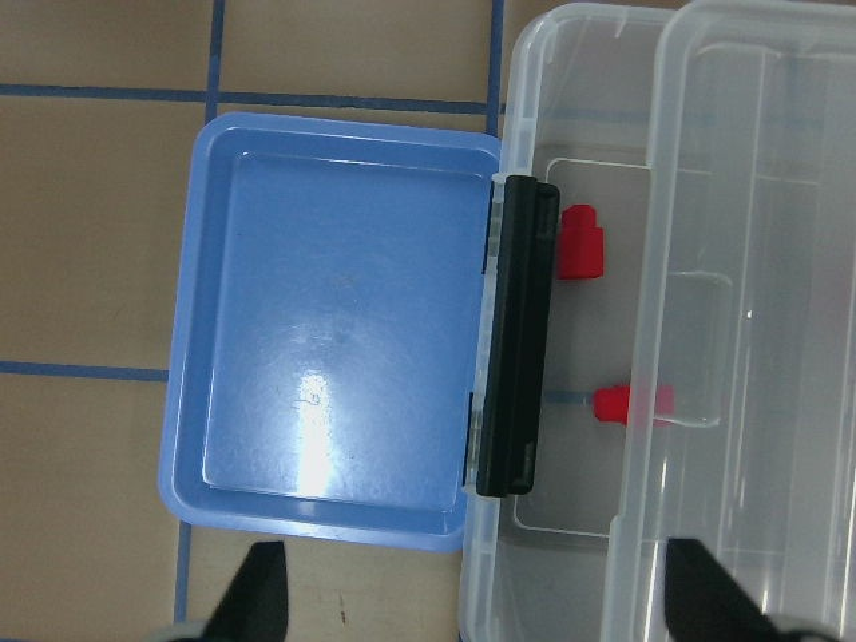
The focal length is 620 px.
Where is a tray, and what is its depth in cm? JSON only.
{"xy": [336, 347], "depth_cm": 52.2}
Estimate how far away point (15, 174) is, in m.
0.536
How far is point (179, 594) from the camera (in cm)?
52.0
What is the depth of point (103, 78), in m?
0.537
